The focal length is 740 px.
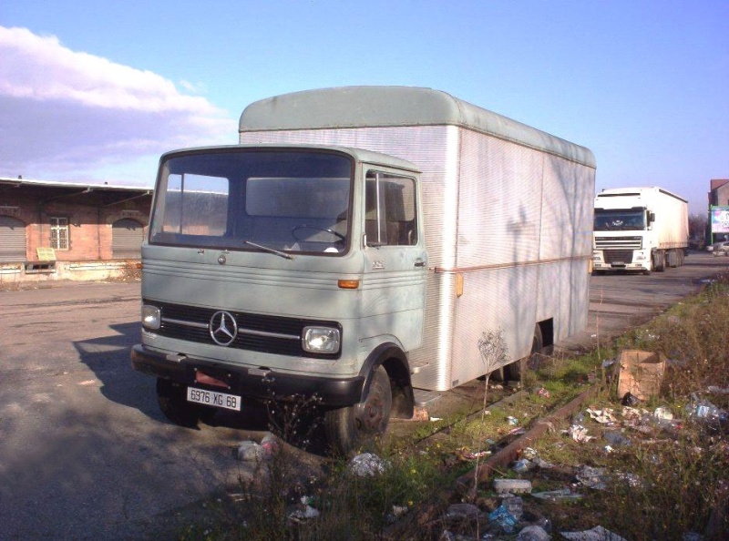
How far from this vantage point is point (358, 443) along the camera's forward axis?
19.1ft

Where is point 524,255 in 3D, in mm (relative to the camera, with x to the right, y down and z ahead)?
(1916, -180, 8820)

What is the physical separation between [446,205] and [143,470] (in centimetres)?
343

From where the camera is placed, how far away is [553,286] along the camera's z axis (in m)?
10.1

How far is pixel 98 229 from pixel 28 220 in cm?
332

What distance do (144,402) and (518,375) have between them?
4582mm

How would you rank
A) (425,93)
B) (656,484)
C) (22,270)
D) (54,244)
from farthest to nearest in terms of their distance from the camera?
(54,244)
(22,270)
(425,93)
(656,484)

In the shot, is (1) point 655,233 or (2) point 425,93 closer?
(2) point 425,93

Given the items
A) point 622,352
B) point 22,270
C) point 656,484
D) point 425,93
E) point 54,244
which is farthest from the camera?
point 54,244

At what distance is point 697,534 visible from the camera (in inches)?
163

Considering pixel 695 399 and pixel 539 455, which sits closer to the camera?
pixel 539 455

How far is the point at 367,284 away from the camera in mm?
5637

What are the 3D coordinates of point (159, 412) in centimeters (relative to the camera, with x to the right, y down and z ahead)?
(-206, 142, 739)

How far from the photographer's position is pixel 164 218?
6.40 meters

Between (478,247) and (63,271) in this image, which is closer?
(478,247)

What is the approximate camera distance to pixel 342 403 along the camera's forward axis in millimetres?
5453

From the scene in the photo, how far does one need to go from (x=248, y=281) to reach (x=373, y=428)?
1.60m

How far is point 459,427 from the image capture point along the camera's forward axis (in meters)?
6.74

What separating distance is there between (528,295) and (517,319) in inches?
17.8

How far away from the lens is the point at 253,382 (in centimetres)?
557

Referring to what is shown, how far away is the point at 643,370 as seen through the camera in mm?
8039

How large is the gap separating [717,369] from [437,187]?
390cm

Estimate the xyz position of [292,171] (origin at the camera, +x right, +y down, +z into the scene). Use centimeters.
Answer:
(-58, -79, 587)
